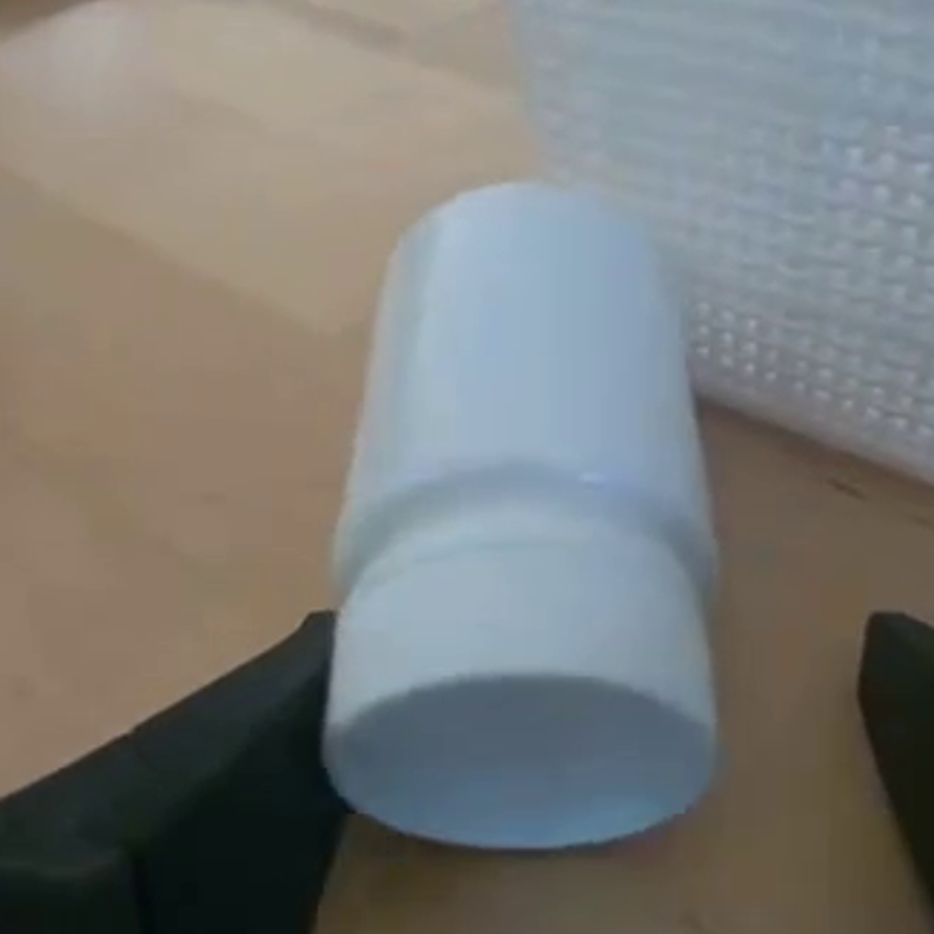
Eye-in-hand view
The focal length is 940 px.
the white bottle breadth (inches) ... 1.4
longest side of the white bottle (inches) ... 2.9
